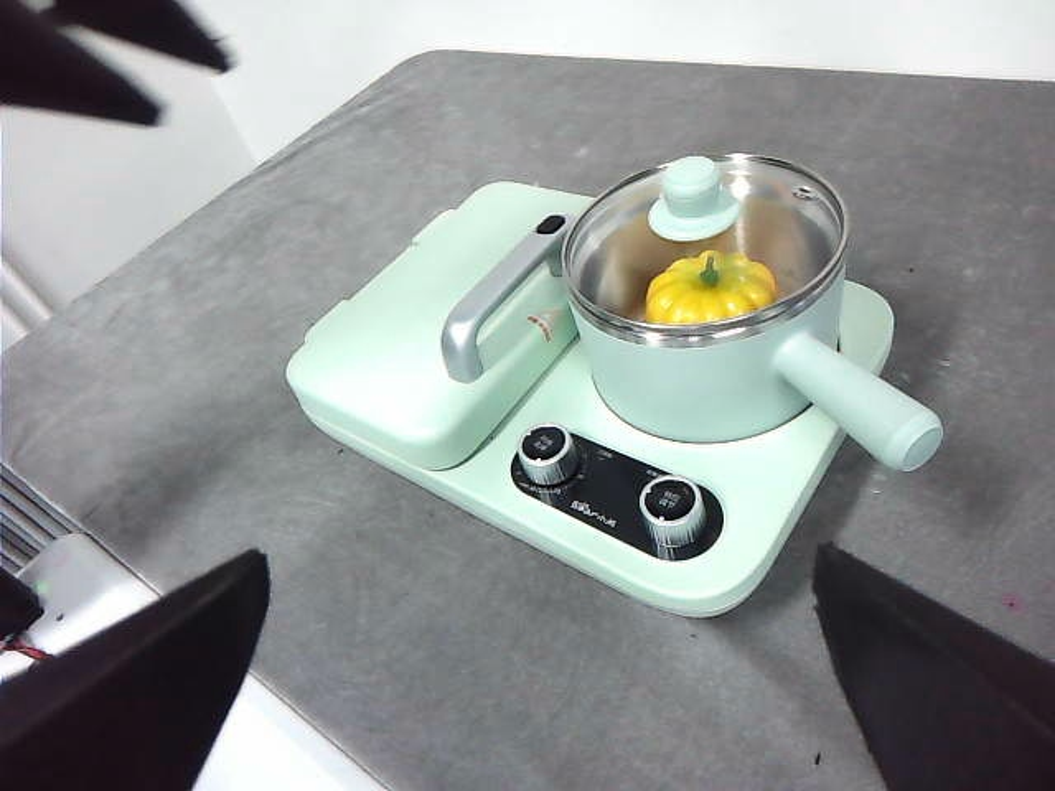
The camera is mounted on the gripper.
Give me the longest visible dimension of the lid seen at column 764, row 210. That's around 15 centimeters.
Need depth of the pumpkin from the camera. The depth is 44 centimeters.
